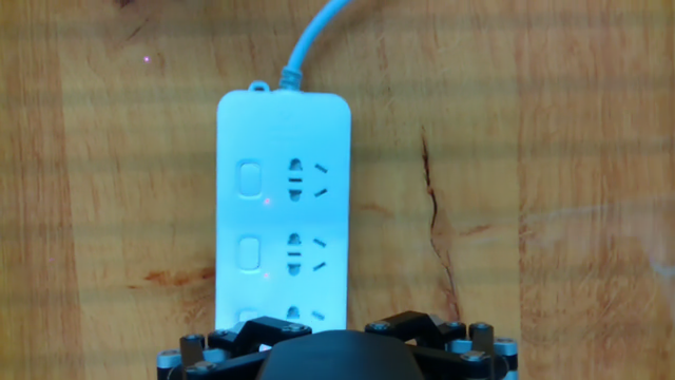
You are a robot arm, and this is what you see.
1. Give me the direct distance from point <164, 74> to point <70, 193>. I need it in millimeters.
91 mm or so.
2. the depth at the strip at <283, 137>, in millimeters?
263 mm, roughly.
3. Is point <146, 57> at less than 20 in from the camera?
yes
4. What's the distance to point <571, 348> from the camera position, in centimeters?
It's about 31.2 cm away.
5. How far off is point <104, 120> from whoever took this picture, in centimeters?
Point <104, 120> sits about 28.5 cm away.
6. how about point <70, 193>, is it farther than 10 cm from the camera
yes
